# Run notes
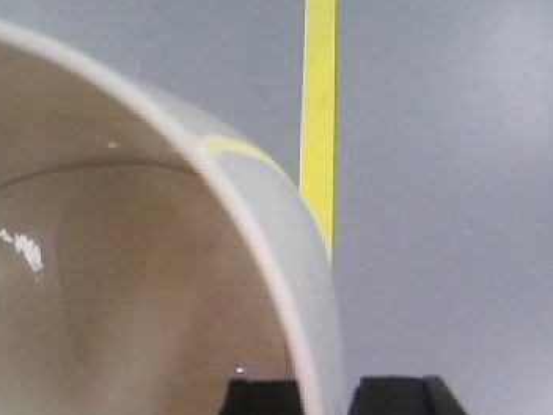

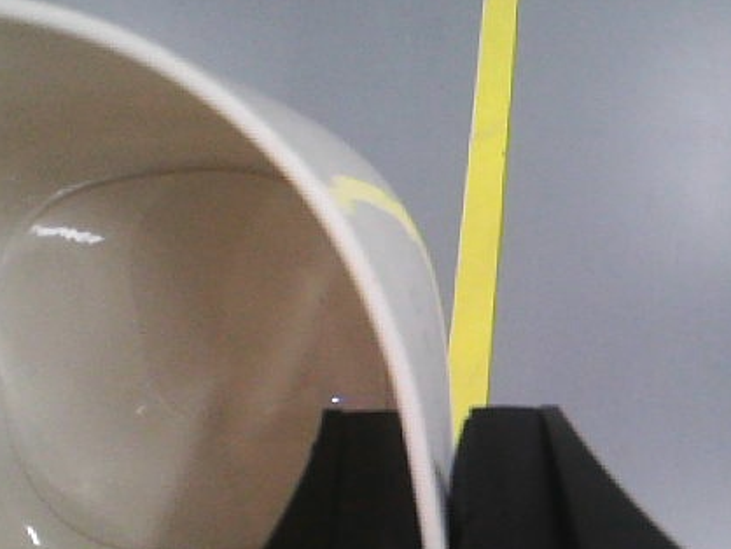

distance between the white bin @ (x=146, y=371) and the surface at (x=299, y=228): 54 millimeters
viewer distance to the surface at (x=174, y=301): 203 millimeters
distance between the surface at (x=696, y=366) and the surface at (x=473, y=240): 340 millimeters
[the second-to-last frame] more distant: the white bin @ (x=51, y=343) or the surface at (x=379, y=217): the surface at (x=379, y=217)
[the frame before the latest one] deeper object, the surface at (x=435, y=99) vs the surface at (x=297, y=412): the surface at (x=435, y=99)
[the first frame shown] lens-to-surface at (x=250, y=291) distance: 186 millimeters
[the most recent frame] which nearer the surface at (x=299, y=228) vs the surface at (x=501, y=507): the surface at (x=501, y=507)
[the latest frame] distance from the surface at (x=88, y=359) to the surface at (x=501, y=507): 137 millimeters
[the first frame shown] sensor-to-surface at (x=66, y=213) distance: 186 millimeters
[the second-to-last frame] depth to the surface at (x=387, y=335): 1150 millimeters
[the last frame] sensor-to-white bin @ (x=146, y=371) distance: 210 millimeters
